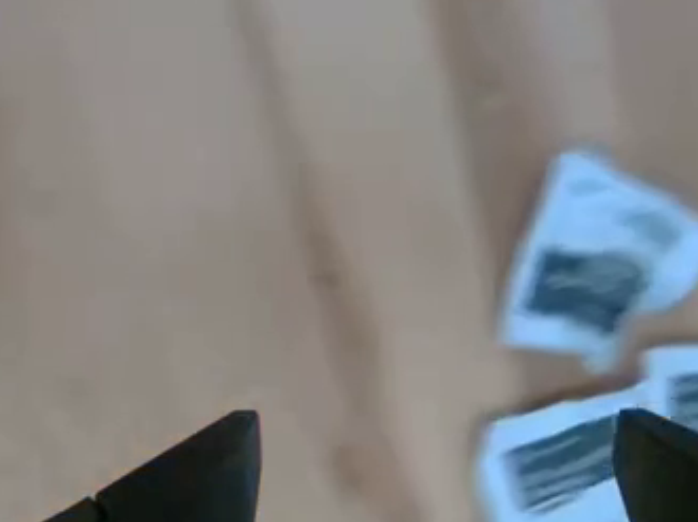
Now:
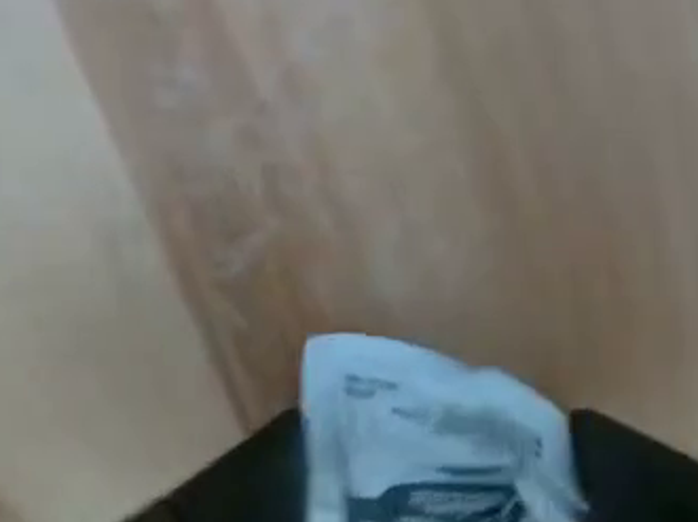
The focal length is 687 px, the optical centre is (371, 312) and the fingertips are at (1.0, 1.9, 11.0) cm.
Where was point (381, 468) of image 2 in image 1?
[574, 239]
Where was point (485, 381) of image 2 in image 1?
[657, 195]
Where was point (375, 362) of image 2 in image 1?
[595, 174]
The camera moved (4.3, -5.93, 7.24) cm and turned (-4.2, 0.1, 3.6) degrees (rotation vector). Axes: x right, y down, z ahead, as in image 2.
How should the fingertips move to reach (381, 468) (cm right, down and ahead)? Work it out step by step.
Same point in image 1: (574, 239)
Lens distortion: small
Corrected for the turn = (574, 239) rotated by (4.2, -0.1, -3.6) degrees = (568, 175)
Parallax in y = 175 − 468 = -293 px
Pixels from centre = 175 − 312 = -137 px
Depth = (focal length × move down − pixels from centre × move ahead) / parallax = (687 × (-5.93) − (-137) × 7.24) / (-293) = (-4073.91 − (-991.88)) / (-293) = -3082.03 / (-293) = 10.5 cm
Right of the camera = (x − centre x) × depth / focal length = (381 − 371) × 10.5 / 687 = 0.2 cm
Down from the camera = (y − centre y) × depth / focal length = (468 − 312) × 10.5 / 687 = 2.4 cm
Offset = (right, down, depth) − fingertips = (0.2, 2.4, 10.5) − (1.0, 1.9, 11.0) = (-0.8, 0.5, -0.5) cm
Is that point where the fingertips would close? yes
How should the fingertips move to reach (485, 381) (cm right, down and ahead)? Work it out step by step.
Same point in image 1: (657, 195)
Lens distortion: small
Corrected for the turn = (657, 195) rotated by (4.2, -0.1, -3.6) degrees = (651, 124)
Parallax in y = 124 − 381 = -257 px
Pixels from centre = 124 − 312 = -188 px
Depth = (focal length × move down − pixels from centre × move ahead) / parallax = (687 × (-5.93) − (-188) × 7.24) / (-257) = (-4073.91 − (-1361.12)) / (-257) = -2712.79 / (-257) = 10.6 cm
Right of the camera = (x − centre x) × depth / focal length = (485 − 371) × 10.6 / 687 = 1.8 cm
Down from the camera = (y − centre y) × depth / focal length = (381 − 312) × 10.6 / 687 = 1.1 cm
Offset = (right, down, depth) − fingertips = (1.8, 1.1, 10.6) − (1.0, 1.9, 11.0) = (0.8, -0.8, -0.4) cm
Is that point where the fingertips would close? yes
